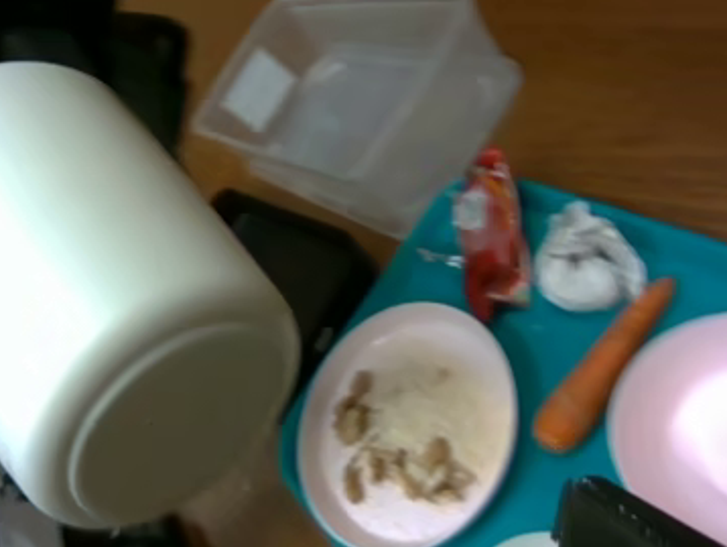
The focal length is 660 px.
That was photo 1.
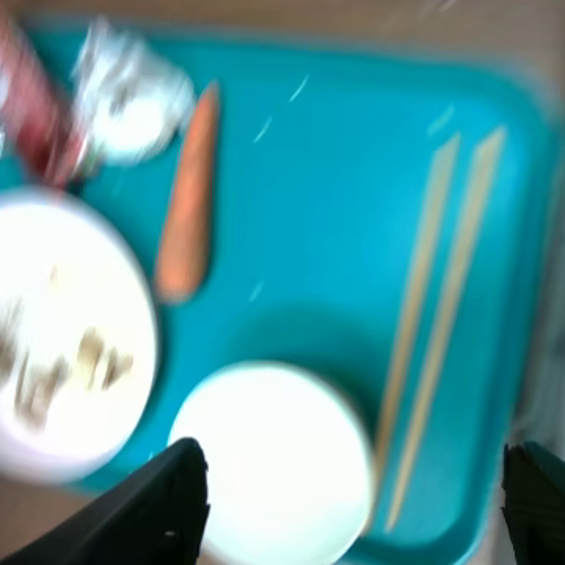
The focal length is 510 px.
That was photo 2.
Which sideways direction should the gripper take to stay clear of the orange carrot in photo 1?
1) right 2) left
2
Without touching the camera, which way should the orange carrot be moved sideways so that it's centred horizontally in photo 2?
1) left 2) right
2
